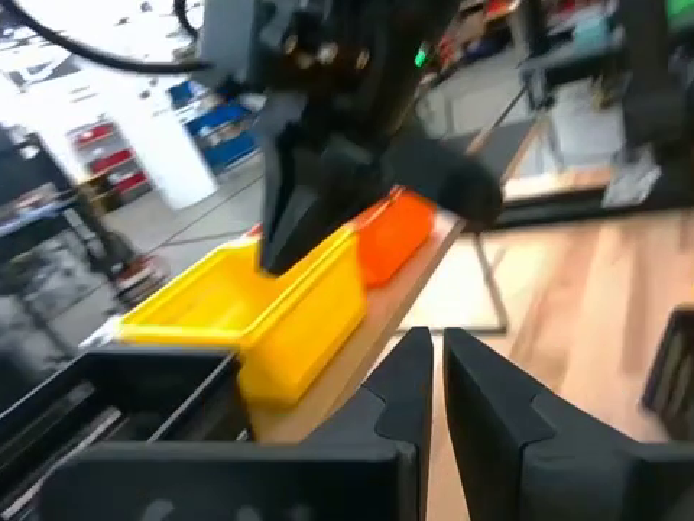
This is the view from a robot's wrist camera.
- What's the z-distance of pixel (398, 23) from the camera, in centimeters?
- Pixel (398, 23) is at a depth of 20.1 cm.
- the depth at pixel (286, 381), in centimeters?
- Looking through the camera, pixel (286, 381) is about 27.4 cm away.
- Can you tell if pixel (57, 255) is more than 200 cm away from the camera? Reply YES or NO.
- YES
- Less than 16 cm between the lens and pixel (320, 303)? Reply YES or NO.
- NO
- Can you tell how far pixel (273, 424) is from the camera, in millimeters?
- In this image, the depth of pixel (273, 424) is roughly 266 mm.
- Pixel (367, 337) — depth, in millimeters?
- From where the picture was taken, pixel (367, 337) is about 310 mm away.
